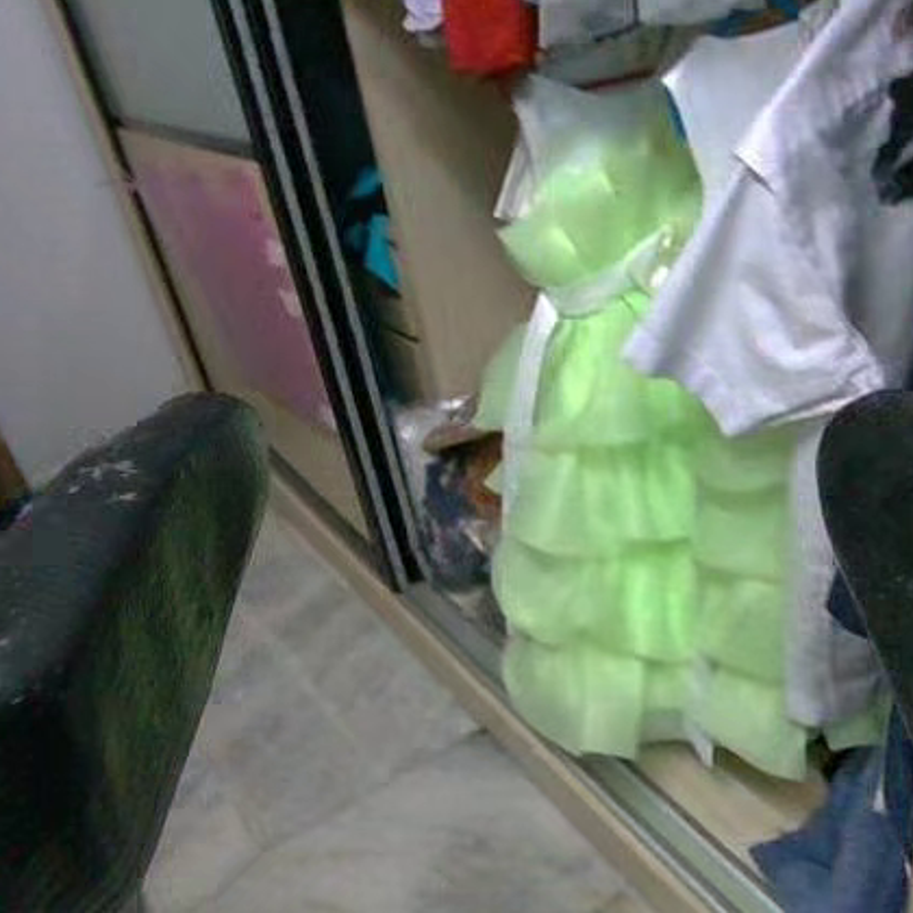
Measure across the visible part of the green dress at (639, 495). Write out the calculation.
Physical size ≈ 54.1 cm
Endpoints: (602, 139), (665, 738)
Apparent size = √((665 − 602)² + (738 − 139)²) = 602 px
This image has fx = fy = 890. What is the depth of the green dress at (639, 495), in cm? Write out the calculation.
Depth = focal length × physical size / apparent size = 890 × 54.1 / 602 = 80.0 cm
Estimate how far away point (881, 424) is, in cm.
9.2
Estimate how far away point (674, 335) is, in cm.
61.7
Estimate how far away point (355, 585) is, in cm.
132.2
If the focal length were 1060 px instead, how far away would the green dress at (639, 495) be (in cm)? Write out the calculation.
Depth = focal length × physical size / apparent size = 1060 × 54.1 / 602 = 95.3 cm
